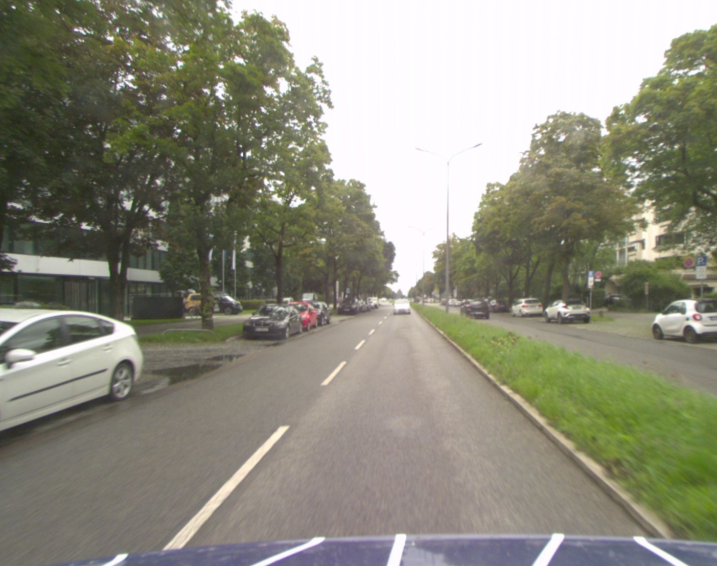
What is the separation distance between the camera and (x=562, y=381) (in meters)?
6.03

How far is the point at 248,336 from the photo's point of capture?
61.1 feet

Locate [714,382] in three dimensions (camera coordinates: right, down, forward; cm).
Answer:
(696, 192, 836)

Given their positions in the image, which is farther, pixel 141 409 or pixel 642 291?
pixel 642 291

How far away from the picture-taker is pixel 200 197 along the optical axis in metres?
18.9

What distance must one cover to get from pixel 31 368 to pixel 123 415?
182 cm

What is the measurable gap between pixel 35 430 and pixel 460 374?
7051 millimetres

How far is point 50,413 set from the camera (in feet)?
20.8

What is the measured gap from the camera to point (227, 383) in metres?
9.94

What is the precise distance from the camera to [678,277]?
131 feet

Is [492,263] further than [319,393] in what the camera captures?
Yes

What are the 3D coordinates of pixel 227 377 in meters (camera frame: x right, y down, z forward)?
(-2.86, 2.13, 10.65)

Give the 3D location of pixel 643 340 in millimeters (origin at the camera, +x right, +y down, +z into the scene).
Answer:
(11429, 2304, 17466)

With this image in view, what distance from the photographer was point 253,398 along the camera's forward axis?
829 centimetres

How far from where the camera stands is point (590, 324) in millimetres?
26488

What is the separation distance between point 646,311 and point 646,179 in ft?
71.6

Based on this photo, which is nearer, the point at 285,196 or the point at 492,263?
the point at 285,196

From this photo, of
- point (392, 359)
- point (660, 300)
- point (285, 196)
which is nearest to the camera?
point (392, 359)

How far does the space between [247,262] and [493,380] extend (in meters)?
53.5

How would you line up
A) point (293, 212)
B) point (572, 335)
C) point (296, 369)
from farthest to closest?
1. point (293, 212)
2. point (572, 335)
3. point (296, 369)

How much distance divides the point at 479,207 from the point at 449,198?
29.5m

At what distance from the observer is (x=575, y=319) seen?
87.8ft

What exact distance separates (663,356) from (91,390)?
13.4m
